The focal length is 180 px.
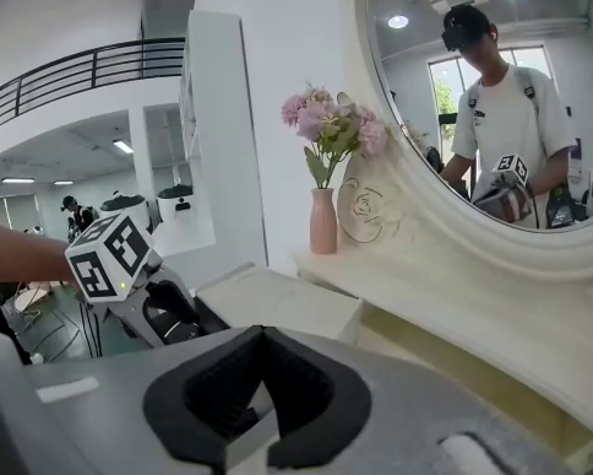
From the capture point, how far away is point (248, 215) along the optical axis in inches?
33.32

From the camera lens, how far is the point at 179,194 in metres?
1.769

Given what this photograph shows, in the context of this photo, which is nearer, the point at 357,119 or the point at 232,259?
the point at 357,119

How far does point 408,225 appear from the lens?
0.990 feet

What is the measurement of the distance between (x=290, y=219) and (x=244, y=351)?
62.5 cm

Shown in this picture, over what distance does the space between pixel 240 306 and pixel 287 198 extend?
487 millimetres

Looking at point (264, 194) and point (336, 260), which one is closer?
point (336, 260)

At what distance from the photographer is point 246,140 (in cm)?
75.3

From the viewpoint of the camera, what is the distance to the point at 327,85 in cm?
36.9

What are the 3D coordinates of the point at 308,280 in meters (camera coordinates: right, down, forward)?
(0.024, 0.085, 0.366)

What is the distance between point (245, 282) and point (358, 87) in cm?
41.5

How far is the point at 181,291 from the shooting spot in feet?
0.832

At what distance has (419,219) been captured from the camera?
0.920 feet

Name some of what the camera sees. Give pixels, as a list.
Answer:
- oval mirror (485, 87)

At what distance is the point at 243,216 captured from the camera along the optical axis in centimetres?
83.5

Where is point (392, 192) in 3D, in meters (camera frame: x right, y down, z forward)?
(0.168, -0.077, 0.307)

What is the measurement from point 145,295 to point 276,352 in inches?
8.11

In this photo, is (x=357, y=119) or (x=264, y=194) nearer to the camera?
(x=357, y=119)
